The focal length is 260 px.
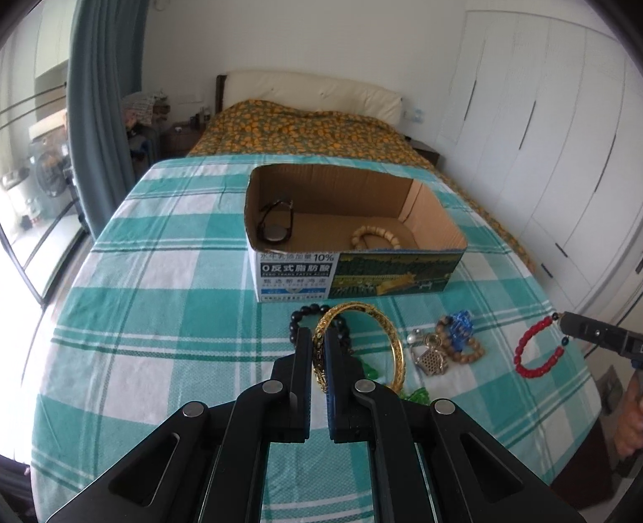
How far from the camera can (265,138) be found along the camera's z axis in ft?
5.521

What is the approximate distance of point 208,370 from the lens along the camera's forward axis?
0.223m

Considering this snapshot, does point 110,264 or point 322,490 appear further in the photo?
point 110,264

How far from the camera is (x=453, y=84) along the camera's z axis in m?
2.086

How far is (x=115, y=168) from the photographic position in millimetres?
1223

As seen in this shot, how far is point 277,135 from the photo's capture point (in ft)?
5.702

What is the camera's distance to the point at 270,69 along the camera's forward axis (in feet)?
5.933

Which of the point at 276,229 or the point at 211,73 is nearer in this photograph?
the point at 276,229

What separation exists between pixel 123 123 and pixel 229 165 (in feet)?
4.767

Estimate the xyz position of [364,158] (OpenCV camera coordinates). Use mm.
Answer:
(295, -701, 1638)

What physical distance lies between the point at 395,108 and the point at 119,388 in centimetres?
269.9

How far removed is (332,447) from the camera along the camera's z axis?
0.187 meters

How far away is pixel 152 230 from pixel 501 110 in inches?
103.27

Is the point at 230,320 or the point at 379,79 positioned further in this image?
the point at 379,79

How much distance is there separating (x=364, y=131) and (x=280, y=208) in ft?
6.282

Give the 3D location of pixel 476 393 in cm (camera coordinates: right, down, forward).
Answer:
(18.9, 15.7, 23.9)

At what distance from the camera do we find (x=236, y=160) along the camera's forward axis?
621 mm

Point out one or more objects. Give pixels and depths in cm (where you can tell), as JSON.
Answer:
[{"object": "metal charm", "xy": [429, 359], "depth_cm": 25.9}, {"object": "watch", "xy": [275, 223], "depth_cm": 41.2}, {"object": "orange patterned cover", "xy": [309, 132], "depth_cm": 182.2}, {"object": "gold bangle", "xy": [393, 338]}, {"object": "open cardboard box", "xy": [359, 273], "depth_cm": 29.4}, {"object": "pale wooden bead bracelet", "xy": [373, 238]}]
